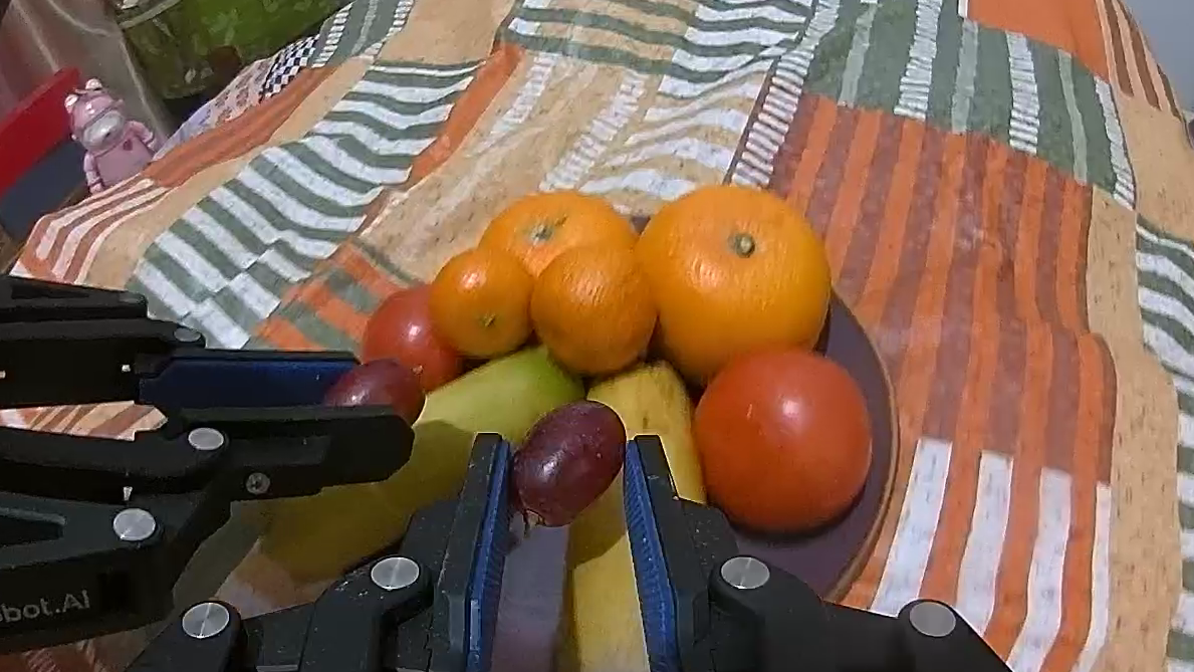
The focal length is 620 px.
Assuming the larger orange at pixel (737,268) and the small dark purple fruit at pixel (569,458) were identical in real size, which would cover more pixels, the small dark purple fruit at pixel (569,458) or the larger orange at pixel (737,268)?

the small dark purple fruit

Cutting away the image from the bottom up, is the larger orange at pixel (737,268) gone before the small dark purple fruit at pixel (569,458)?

no

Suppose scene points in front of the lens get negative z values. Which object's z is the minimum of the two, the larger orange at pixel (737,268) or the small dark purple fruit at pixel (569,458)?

the larger orange

